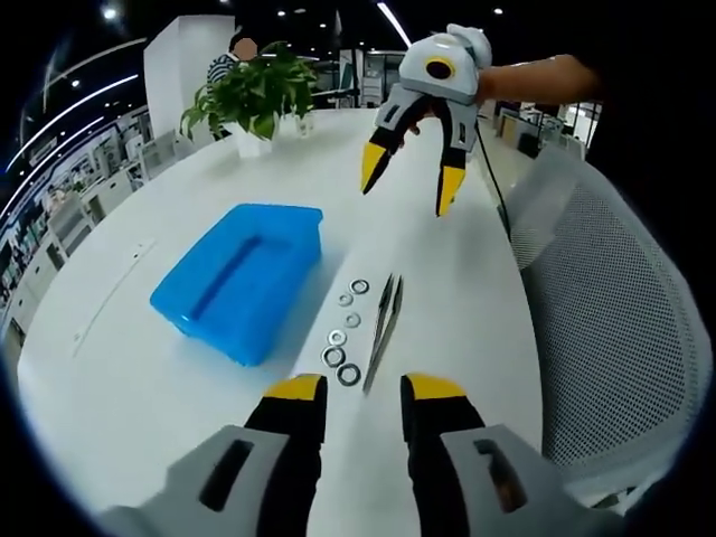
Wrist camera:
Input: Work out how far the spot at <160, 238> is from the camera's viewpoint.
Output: Around 312 mm
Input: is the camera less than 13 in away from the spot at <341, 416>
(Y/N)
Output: Y
